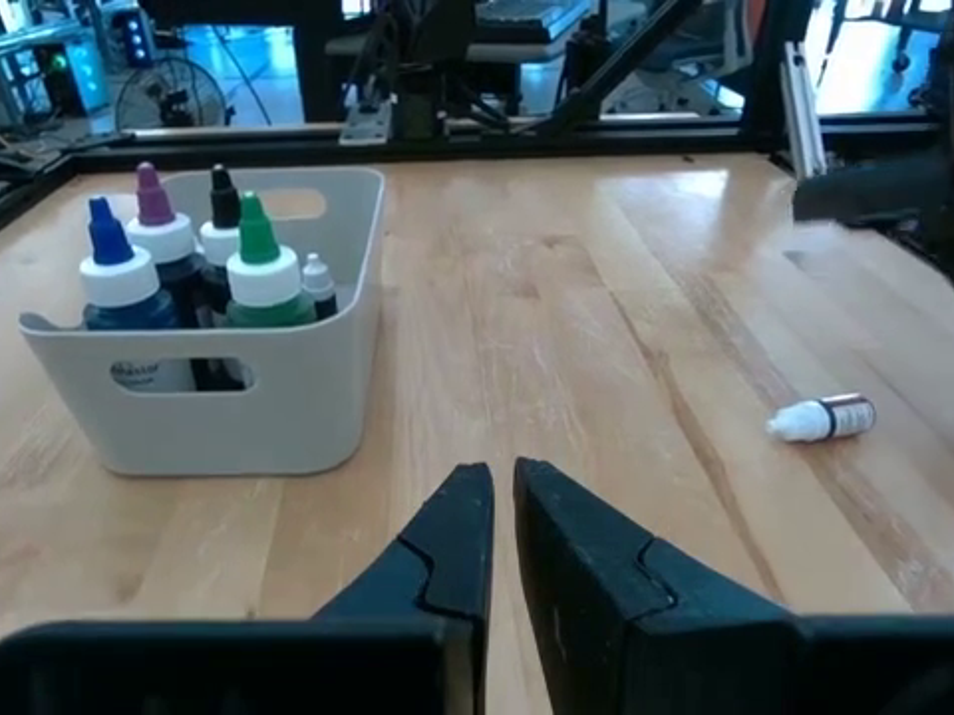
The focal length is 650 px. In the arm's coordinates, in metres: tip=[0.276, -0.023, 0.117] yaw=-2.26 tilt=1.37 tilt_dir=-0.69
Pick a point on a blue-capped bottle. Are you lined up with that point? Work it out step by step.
Blue-capped bottle: at (128, 300)
Where the gripper would land if lowered straight down: below the picture
Gap right in the picture ≈ -0.130 m
Gap up in the picture ≈ 0.144 m
Picture right, in the arm's axes = (cos(yaw), sin(yaw)) = (cos(-2.26), sin(-2.26)) = (-0.636, -0.772)
Picture up, in the arm's axes = (-sin(yaw), cos(yaw)) = (0.772, -0.636)
Move = gap right * picture right + gap up * picture up = -0.130 * (-0.636, -0.772) + 0.144 * (0.772, -0.636) = (0.194, 0.009) m
Target = tip + move = (0.276, -0.023) + (0.194, 0.009) = (0.470, -0.014) m
Length of the move = sqrt(0.194^2 + 0.009^2) = 0.194 m
Lined up (within 0.02 m)? 0.194 >= 0.02, so no
